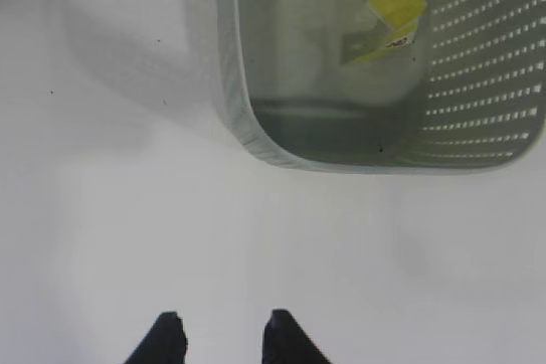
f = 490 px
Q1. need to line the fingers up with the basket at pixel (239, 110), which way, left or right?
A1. right

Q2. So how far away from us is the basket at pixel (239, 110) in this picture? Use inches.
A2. approximately 9.1 inches

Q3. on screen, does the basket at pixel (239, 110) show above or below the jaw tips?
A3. above

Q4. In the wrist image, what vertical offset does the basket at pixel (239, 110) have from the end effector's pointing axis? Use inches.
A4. up: 1.0 inches

